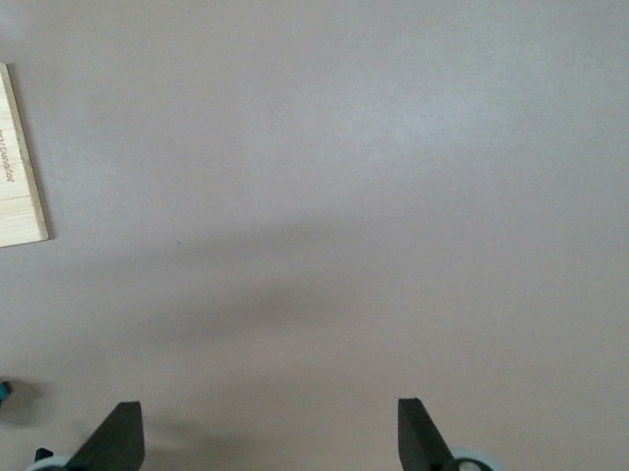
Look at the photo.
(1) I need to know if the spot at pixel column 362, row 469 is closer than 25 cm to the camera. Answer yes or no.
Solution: no
